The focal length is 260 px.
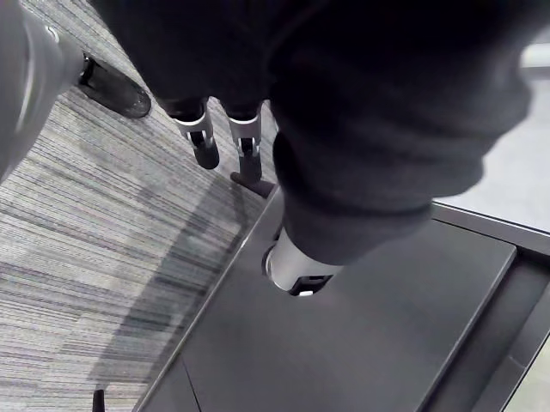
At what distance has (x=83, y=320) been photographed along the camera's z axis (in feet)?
1.934

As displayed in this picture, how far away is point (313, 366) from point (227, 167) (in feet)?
1.637

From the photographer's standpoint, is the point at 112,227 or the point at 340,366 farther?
the point at 112,227

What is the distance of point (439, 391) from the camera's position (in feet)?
0.669

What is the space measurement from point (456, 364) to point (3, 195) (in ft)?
2.250

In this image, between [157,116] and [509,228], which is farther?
[157,116]

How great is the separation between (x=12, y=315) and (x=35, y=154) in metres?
0.331

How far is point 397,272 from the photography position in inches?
10.30

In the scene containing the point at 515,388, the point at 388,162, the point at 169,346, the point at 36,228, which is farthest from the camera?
the point at 169,346

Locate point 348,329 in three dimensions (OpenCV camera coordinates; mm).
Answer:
(70, 121, 272)

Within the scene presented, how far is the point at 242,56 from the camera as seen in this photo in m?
0.067

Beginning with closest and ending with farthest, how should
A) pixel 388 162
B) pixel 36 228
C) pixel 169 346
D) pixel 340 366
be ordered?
pixel 388 162 → pixel 340 366 → pixel 36 228 → pixel 169 346

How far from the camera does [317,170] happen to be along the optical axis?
6.9 cm

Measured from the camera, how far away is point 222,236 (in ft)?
2.343

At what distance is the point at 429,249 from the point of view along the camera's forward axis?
0.251m

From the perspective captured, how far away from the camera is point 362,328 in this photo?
0.863 ft

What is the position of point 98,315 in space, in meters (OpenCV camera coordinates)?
(-0.428, 0.236, 0.604)

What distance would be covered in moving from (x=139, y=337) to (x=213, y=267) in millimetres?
256

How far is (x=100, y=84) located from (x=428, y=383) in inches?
24.00

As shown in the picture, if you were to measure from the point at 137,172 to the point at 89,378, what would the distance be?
538mm

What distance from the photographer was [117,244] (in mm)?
573

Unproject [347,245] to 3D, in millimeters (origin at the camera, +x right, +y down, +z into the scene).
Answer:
(23, 11, 88)
